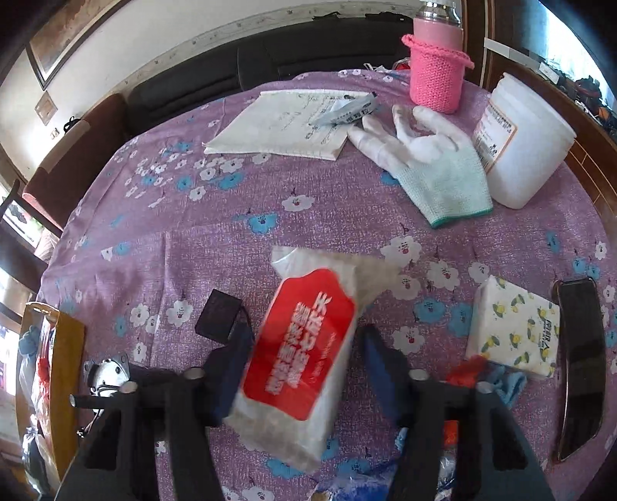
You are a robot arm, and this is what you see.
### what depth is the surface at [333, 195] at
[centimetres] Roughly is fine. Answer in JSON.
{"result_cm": 19}

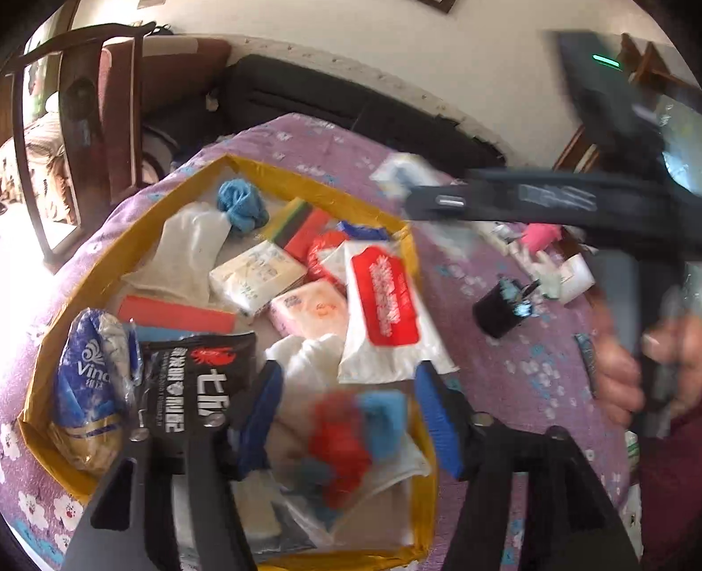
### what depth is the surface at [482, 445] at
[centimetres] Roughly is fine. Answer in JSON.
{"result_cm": 6}

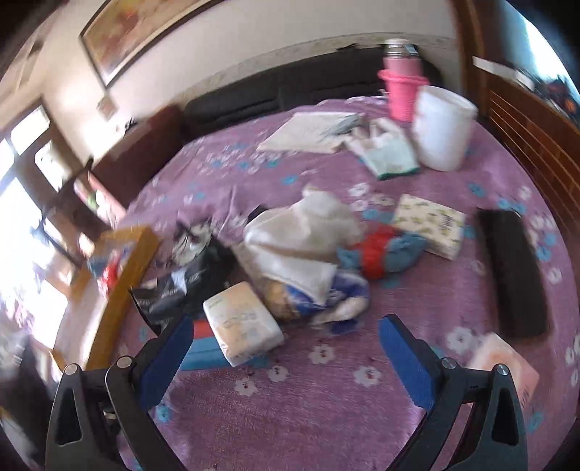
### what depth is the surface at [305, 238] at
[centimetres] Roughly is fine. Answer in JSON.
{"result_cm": 18}

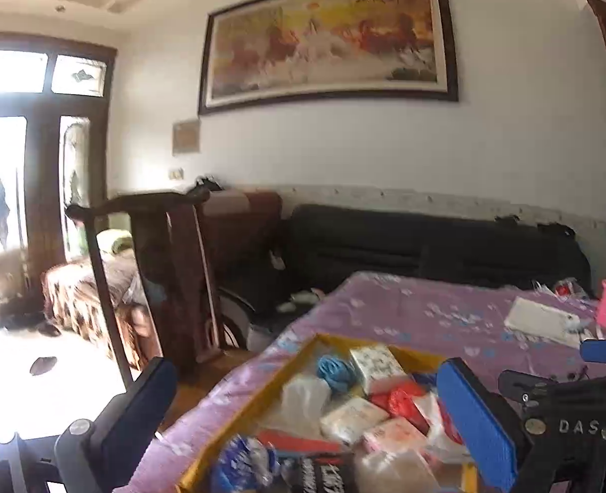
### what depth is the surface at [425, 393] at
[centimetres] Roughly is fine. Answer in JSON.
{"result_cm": 31}

